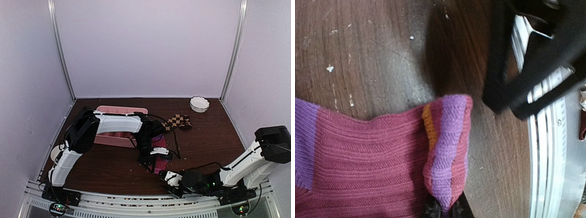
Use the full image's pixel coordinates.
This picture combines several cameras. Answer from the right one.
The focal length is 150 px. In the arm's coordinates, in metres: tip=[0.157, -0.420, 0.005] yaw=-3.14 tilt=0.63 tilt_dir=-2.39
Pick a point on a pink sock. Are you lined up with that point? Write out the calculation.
Pink sock: at (376, 154)
Where the gripper would land if lowered vertically: (441, 189)
Offset right in the image ≈ -0.041 m
Offset up in the image ≈ 0.031 m
Image right, in the arm's axes = (cos(yaw), sin(yaw)) = (cos(-3.14), sin(-3.14)) = (-1.000, -0.002)
Image up, in the arm's axes = (-sin(yaw), cos(yaw)) = (0.002, -1.000)
Move = offset right * image right + offset up * image up = -0.041 * (-1.000, -0.002) + 0.031 * (0.002, -1.000) = (0.041, -0.031) m
Target = tip + move = (0.157, -0.420) + (0.041, -0.031) = (0.198, -0.451) m
Length of the move = sqrt(0.041^2 + (-0.031)^2) = 0.051 m
Lined up (within 0.02 m)? 0.051 >= 0.02, so no
